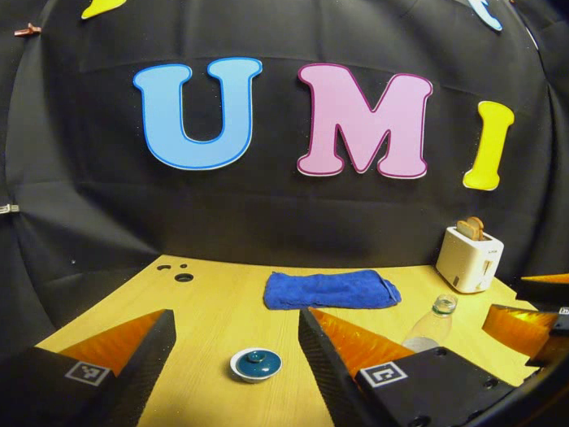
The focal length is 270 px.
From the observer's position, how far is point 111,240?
2.401ft

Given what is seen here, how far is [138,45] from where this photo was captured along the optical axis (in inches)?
18.85

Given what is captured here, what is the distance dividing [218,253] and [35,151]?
71.0cm

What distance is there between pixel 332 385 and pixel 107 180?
815 millimetres

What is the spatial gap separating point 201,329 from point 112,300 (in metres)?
0.257

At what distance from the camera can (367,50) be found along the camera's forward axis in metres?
0.492

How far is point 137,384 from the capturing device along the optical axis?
0.074 m

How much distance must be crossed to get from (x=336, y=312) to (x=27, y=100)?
1134 mm

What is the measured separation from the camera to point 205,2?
433mm

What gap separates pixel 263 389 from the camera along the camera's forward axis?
33.2 centimetres

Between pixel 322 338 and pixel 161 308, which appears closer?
pixel 322 338

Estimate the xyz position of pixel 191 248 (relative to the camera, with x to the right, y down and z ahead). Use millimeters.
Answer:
(-291, 130, 793)

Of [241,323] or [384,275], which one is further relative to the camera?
[384,275]

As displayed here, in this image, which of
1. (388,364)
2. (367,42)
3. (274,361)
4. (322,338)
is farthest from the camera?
(367,42)

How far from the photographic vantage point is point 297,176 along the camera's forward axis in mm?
650

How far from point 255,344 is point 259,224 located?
373mm

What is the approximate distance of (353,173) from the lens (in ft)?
2.096

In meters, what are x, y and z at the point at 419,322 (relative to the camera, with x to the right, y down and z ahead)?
(0.163, 0.144, 0.253)

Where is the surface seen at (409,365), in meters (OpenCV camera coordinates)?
(0.052, 0.066, 0.076)

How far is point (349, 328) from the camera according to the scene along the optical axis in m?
0.129

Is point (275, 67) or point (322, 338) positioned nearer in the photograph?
point (322, 338)

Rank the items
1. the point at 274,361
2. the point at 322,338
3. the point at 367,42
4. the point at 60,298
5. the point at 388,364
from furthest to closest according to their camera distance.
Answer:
the point at 60,298 > the point at 367,42 > the point at 274,361 > the point at 322,338 > the point at 388,364

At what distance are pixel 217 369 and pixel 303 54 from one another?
29.68 inches
